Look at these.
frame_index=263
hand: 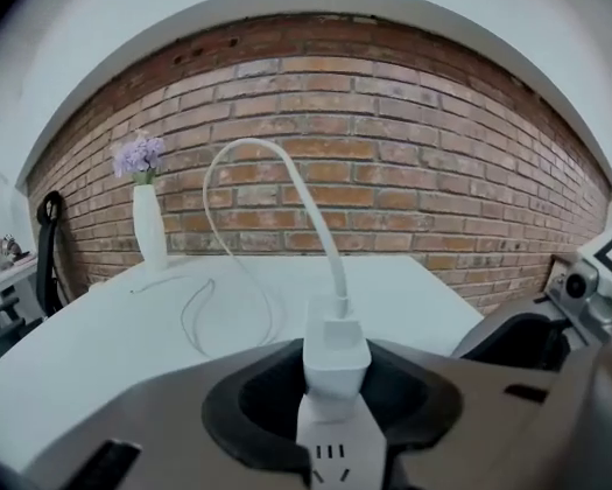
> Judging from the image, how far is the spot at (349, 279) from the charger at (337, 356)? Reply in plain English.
Approximately 0.268 metres.
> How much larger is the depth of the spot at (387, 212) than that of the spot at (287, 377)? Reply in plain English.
by 0.357 metres
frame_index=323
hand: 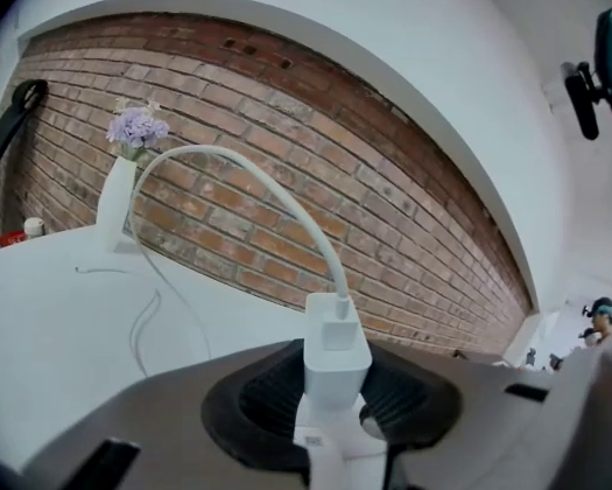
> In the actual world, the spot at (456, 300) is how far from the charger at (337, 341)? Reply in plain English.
0.944 metres or so.
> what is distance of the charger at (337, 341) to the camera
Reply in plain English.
Maybe 0.081 metres.
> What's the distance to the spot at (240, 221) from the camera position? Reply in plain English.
It's 0.459 metres away.
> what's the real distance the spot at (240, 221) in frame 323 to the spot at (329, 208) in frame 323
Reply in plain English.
Just about 0.241 metres.
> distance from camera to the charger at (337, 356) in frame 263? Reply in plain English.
Maybe 0.081 metres.
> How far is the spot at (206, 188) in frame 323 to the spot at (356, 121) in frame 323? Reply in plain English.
0.449 metres or so.
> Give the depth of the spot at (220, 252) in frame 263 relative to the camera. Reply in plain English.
Close to 0.501 metres.
